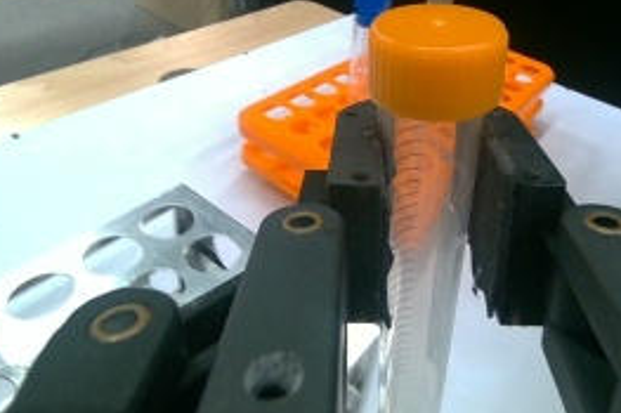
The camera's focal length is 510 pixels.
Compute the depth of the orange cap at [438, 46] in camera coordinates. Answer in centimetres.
7.8 cm
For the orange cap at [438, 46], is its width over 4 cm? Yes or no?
no
